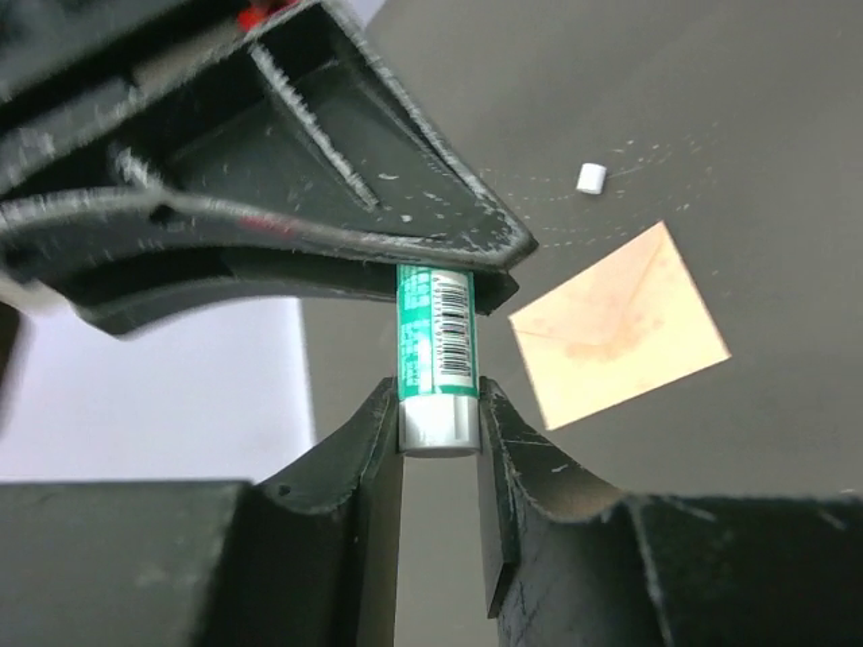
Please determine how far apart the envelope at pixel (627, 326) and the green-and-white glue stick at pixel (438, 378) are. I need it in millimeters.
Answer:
325 mm
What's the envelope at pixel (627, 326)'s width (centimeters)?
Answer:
11.0 cm
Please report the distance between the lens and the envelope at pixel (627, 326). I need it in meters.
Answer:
0.413 m
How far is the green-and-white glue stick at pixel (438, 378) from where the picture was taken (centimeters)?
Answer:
12.3 cm
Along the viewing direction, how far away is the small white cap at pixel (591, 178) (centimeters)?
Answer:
43.2 cm
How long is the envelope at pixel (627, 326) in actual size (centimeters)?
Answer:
16.0 cm
